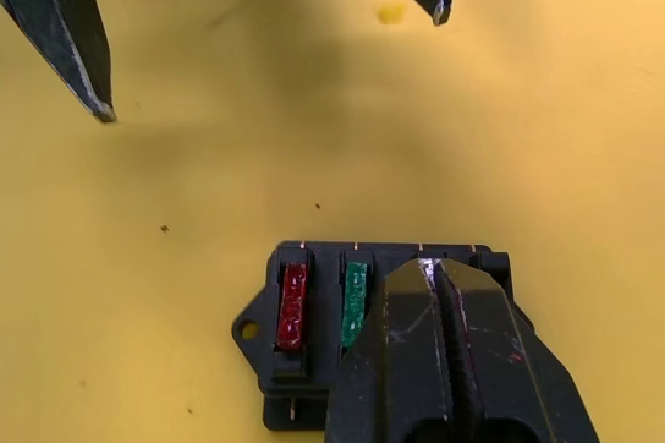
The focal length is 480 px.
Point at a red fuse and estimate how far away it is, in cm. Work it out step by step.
Location: (295, 279)
Opposite edges: (288, 351), (296, 263)
Size in pixels = √((296 - 288)² + (351 - 263)²) = 88 px
Actual size ≈ 2.5 cm
Depth = focal length × actual size / size in pixels = 480 × 2.5 / 88 = 13.6 cm
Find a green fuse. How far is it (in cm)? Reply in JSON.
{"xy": [355, 271], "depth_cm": 13.6}
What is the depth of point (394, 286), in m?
0.078
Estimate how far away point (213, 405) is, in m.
0.136
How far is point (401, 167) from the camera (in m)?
0.172
